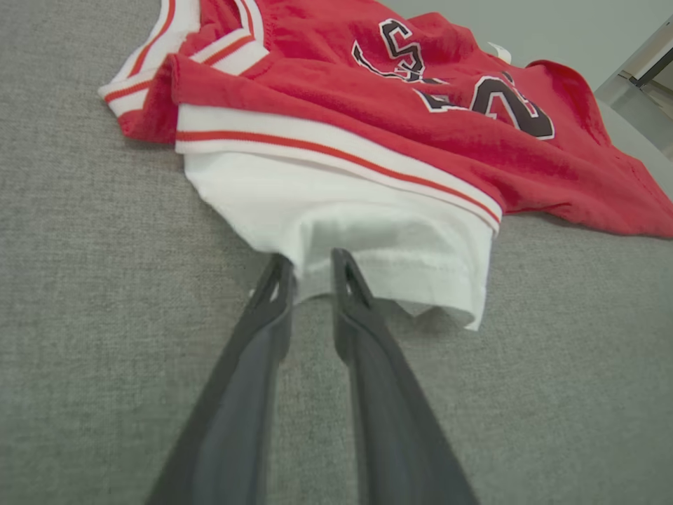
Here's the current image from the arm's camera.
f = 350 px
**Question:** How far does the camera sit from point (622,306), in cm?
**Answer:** About 21.7 cm.

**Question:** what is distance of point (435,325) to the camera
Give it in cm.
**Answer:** About 14.8 cm.

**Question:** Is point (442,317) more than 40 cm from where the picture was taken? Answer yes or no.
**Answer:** No.

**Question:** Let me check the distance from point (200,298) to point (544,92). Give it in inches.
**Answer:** About 14.4 in.

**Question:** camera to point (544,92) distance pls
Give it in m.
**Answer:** About 0.330 m.

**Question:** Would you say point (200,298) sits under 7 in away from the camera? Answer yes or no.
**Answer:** Yes.

